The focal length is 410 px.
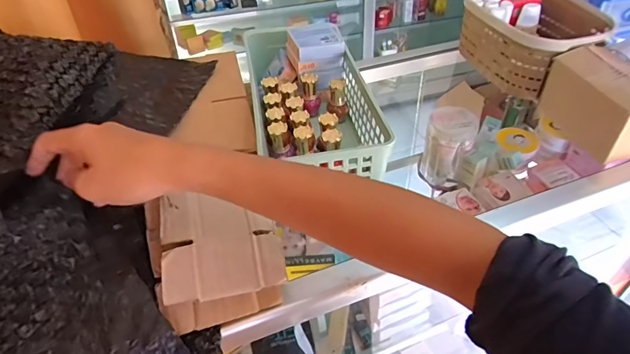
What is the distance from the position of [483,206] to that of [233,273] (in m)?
0.519

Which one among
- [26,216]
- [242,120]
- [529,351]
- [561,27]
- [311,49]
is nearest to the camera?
[529,351]

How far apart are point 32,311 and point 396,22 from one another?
2.039 metres

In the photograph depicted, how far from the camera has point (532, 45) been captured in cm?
53.1

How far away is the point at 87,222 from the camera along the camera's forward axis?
343 millimetres

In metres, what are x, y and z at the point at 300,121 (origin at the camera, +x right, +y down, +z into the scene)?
(-0.016, -0.064, 0.475)

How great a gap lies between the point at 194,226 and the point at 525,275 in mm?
264

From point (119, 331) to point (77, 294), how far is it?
42 mm

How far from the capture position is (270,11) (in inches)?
70.45

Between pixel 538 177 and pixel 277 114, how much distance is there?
504 mm

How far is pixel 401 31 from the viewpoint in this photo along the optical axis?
199.2 cm

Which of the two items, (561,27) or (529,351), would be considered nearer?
(529,351)

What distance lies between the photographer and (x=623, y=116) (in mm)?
451

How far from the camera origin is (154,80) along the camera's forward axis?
500mm

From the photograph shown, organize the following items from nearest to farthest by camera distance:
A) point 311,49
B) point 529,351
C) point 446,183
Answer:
1. point 529,351
2. point 311,49
3. point 446,183

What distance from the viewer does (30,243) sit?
32.4cm

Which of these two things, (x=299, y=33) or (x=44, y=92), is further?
(x=299, y=33)

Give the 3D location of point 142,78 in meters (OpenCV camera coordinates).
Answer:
(-0.205, -0.118, 0.498)

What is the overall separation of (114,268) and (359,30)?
73.76 inches

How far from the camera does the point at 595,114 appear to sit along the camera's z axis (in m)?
0.509

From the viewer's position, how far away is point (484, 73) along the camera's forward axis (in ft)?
2.084

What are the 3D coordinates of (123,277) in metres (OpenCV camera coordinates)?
(-0.149, 0.077, 0.334)

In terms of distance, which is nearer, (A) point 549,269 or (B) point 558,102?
(A) point 549,269
